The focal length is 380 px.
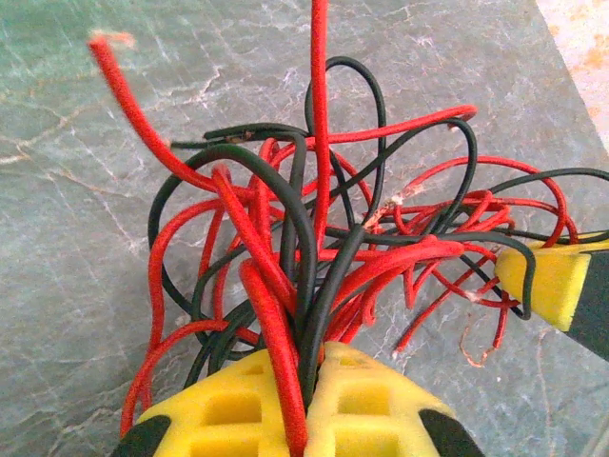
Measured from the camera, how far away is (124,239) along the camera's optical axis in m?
0.138

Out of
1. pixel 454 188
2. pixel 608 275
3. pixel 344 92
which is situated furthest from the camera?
pixel 454 188

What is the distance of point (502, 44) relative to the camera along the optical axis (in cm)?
41.4

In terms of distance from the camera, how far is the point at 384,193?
8.91 inches

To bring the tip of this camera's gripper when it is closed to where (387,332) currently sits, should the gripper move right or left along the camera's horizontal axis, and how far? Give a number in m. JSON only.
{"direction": "right", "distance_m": 0.044}

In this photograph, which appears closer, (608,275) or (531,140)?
(608,275)

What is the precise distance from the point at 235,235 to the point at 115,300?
0.053m

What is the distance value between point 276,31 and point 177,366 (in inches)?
7.35

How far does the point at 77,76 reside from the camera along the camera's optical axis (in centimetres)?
14.7

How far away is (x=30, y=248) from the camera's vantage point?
0.399ft

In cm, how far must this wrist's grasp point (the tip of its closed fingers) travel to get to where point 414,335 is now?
12.9

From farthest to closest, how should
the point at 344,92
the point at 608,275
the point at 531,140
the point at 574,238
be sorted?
1. the point at 531,140
2. the point at 344,92
3. the point at 574,238
4. the point at 608,275

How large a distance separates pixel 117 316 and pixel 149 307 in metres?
0.011

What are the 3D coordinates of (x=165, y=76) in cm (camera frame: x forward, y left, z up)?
(16.8, 6.1, 6.9)

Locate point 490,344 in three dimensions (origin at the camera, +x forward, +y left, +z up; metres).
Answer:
(0.238, -0.122, -0.074)

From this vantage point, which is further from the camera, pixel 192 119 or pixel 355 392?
pixel 192 119

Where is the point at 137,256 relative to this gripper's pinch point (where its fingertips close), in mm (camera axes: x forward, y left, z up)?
(45, 62, 25)

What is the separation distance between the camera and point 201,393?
0.069 meters

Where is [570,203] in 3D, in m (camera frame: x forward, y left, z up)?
(0.382, -0.279, 0.027)

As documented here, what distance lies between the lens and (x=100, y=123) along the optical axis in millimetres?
146

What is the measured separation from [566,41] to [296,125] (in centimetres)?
60.1

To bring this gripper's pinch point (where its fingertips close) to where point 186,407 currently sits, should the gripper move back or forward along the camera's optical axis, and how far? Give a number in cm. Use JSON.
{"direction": "back", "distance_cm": 2.8}

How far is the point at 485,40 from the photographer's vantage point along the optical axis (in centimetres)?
39.0

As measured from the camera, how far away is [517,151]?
34.8 cm

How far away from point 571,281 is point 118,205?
184 mm

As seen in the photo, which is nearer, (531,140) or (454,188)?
(454,188)

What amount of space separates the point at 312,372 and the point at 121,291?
0.093 meters
